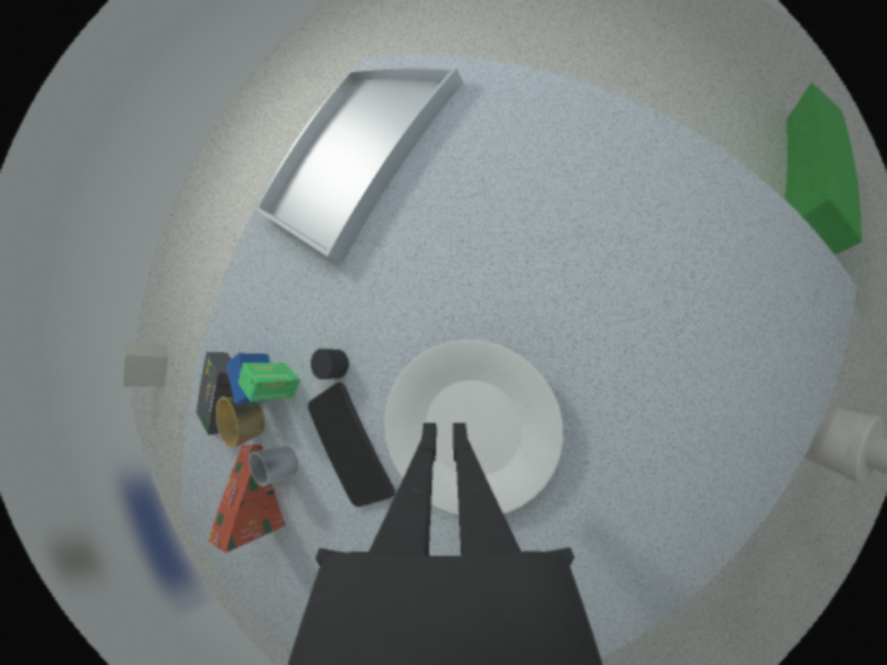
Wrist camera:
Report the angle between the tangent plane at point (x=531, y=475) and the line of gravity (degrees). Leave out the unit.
60
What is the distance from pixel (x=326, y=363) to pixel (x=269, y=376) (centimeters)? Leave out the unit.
9
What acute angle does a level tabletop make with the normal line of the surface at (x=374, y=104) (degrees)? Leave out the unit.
90
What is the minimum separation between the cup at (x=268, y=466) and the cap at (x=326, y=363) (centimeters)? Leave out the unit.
14
